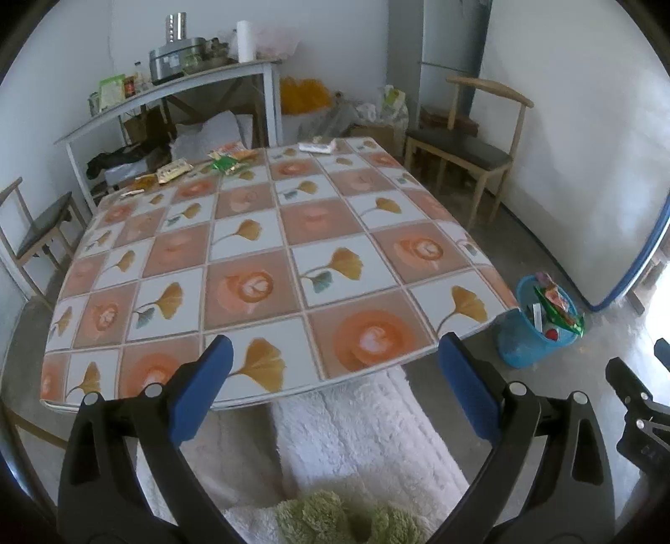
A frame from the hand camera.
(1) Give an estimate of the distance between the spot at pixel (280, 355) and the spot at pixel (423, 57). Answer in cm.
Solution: 187.4 cm
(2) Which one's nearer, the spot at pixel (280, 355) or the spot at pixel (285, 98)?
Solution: the spot at pixel (280, 355)
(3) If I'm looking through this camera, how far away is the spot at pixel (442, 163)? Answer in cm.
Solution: 119.5 cm
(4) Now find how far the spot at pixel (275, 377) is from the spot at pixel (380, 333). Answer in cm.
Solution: 9.4 cm
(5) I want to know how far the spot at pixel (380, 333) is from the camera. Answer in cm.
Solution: 21.3 cm
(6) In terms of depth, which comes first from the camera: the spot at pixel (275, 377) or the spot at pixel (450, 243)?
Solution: the spot at pixel (275, 377)
